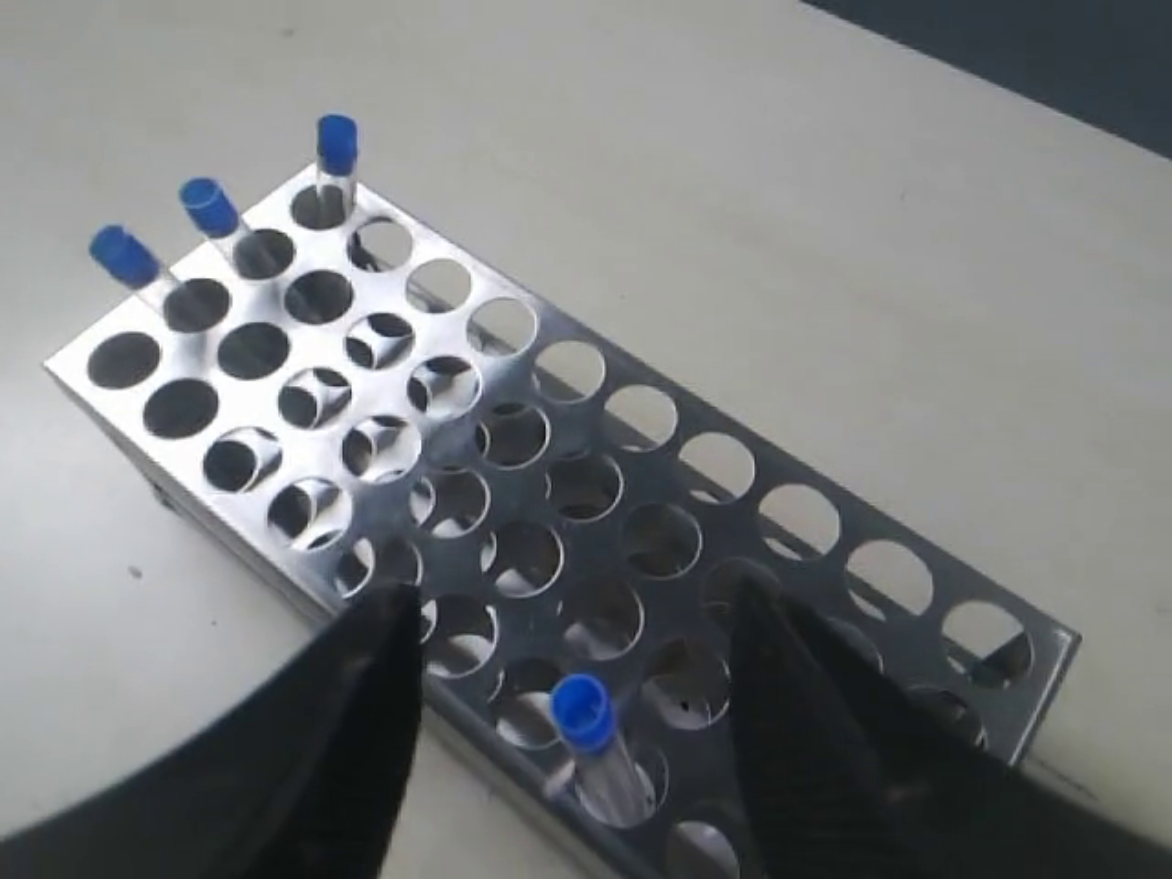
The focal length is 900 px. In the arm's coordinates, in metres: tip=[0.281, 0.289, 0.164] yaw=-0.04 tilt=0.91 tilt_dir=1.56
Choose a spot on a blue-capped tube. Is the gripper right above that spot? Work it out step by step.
Blue-capped tube: pixel (616, 792)
Going straight down, the gripper lands at: (582, 741)
Offset right in the image ≈ 0.007 m
Offset up in the image ≈ -0.005 m
Image right, in the arm's axes = (cos(yaw), sin(yaw)) = (cos(-0.04), sin(-0.04)) = (0.999, -0.040)
Image up, in the arm's axes = (-sin(yaw), cos(yaw)) = (0.040, 0.999)
Move = offset right · image right + offset up · image up = 0.007 · (0.999, -0.040) + (-0.005) · (0.040, 0.999) = (0.007, -0.005) m
Target = tip + move = (0.281, 0.289) + (0.007, -0.005) = (0.288, 0.284) m
Length of the move = √(0.007² + (-0.005)²) = 0.009 m
Lined up (within 0.02 m)? 0.009 < 0.02, so yes
